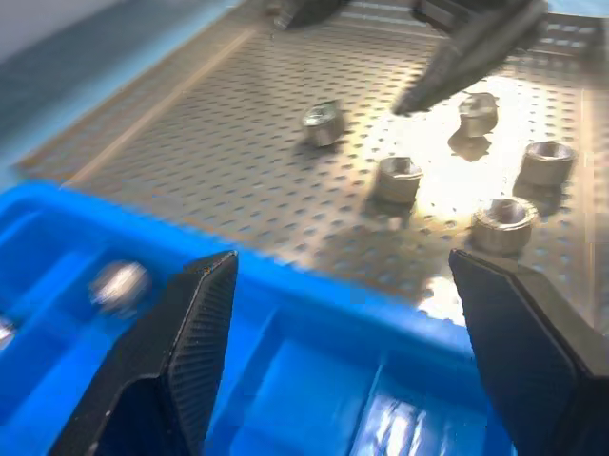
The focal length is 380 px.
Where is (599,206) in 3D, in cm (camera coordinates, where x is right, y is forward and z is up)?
(20.4, 25.6, 1.7)

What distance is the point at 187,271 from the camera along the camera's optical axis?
84 millimetres

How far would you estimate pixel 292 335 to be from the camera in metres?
0.199

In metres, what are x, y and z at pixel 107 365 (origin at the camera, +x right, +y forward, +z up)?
(-0.033, 0.061, -0.022)

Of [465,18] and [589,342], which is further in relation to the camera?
[465,18]

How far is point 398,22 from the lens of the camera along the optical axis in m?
0.455

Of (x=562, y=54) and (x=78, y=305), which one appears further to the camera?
(x=562, y=54)

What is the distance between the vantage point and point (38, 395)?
0.190 m

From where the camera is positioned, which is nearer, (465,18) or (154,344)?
(154,344)

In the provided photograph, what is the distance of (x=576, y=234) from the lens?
0.247m

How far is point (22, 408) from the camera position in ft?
0.611

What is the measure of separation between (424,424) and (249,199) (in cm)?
19.2

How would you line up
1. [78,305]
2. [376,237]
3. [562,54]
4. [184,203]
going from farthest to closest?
[562,54], [184,203], [376,237], [78,305]

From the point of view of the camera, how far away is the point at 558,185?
0.274 meters

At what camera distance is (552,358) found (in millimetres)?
63

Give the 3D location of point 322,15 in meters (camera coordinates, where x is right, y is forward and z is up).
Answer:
(0.009, 0.189, 0.109)

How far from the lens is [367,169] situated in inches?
11.95

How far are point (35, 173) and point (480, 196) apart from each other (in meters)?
0.350

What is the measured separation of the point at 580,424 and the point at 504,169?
0.272 m

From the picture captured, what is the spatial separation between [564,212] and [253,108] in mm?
282

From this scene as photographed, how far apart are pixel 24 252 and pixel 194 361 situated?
0.714ft

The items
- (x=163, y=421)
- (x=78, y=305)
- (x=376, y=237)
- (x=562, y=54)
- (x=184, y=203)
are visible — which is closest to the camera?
(x=163, y=421)

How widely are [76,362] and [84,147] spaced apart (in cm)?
20.8
